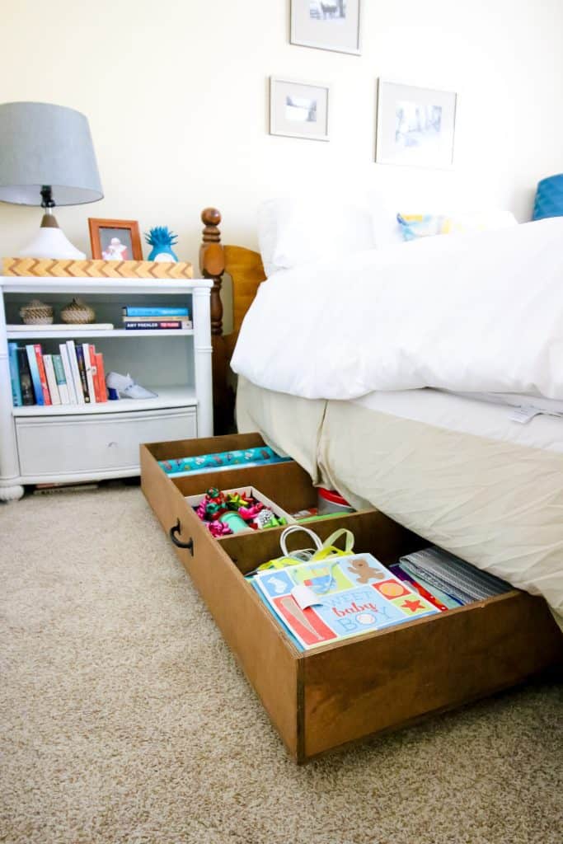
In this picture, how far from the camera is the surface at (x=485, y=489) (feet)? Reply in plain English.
Maybe 4 ft.

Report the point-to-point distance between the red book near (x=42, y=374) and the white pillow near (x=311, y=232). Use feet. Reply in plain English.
Roughly 3 ft in a straight line.

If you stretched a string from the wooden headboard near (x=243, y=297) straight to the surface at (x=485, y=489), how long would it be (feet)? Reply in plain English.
I get 5 ft.

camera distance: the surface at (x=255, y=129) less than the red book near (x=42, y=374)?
No

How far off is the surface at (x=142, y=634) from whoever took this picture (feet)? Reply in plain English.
The camera is 5 ft from the surface at (x=142, y=634).

